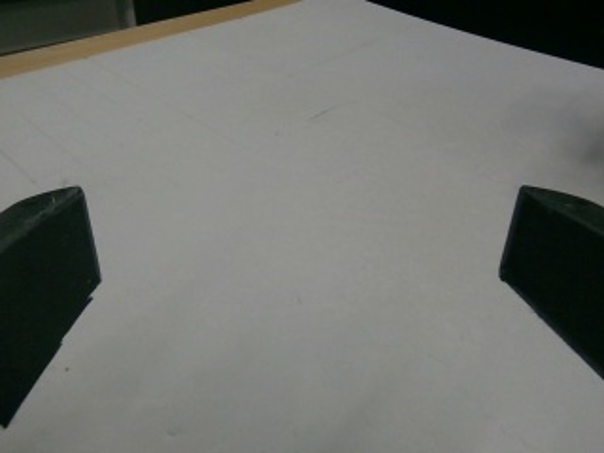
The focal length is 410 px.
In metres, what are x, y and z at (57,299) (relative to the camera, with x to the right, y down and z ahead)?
(-0.044, 0.013, 0.071)

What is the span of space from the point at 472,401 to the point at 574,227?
204 millimetres

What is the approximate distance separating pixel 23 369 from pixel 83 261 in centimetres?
2.3

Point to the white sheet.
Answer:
[295, 189]

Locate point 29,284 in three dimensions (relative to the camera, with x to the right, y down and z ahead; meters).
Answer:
(-0.044, 0.009, 0.064)

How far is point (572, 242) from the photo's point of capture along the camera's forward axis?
7.4cm

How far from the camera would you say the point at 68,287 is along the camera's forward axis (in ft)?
0.243

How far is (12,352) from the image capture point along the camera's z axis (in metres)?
0.060

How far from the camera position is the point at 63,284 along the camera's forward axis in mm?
72

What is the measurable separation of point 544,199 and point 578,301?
0.019 meters

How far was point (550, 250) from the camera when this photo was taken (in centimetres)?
7.8

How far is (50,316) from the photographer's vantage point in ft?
0.225

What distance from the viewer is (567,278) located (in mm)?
75

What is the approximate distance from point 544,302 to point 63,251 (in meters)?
0.091

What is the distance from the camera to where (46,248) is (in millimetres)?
68
